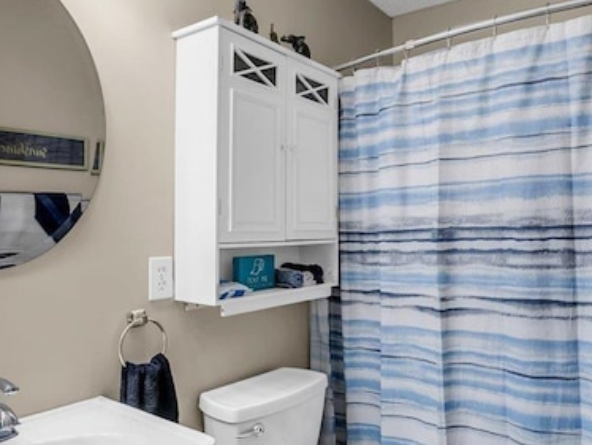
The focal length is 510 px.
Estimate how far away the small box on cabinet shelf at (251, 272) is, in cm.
175.4
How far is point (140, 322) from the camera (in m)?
1.444
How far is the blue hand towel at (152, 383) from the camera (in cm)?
137.8
